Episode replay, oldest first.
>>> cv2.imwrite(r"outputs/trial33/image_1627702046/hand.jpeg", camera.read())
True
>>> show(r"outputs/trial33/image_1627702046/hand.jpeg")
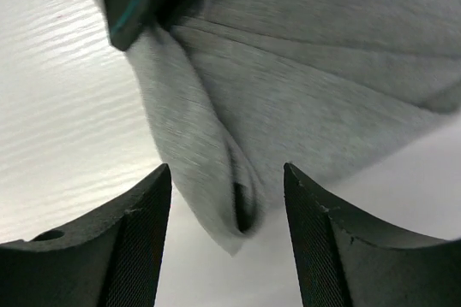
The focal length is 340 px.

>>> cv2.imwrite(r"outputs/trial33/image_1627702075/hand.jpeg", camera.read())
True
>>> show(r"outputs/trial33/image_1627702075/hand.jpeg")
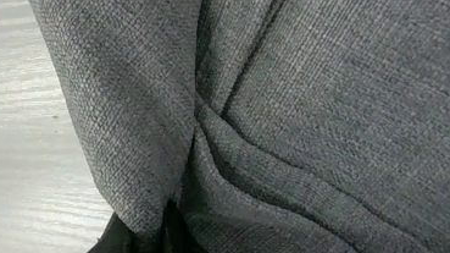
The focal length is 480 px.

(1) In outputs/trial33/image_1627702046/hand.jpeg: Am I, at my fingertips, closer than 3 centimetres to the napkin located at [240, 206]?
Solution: no
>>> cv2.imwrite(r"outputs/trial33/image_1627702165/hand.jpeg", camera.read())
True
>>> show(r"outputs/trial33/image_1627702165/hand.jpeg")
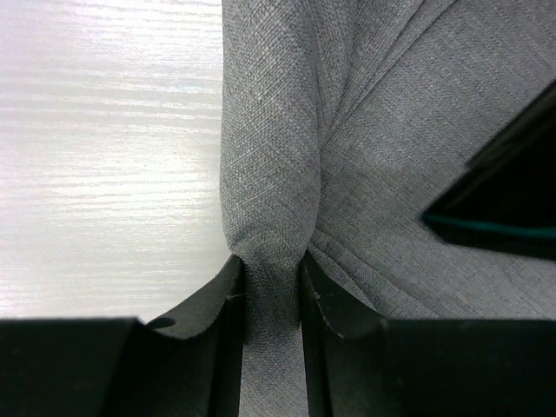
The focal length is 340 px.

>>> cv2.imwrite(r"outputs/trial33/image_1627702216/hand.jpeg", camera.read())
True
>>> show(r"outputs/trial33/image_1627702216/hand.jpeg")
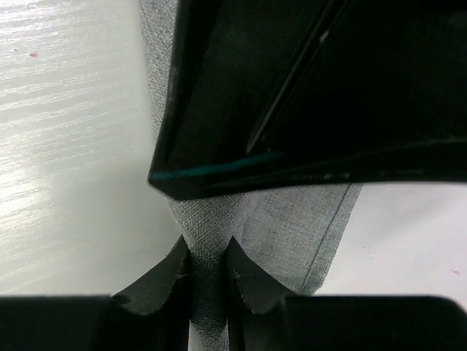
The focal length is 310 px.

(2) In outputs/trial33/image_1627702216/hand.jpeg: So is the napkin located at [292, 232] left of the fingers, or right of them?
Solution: right
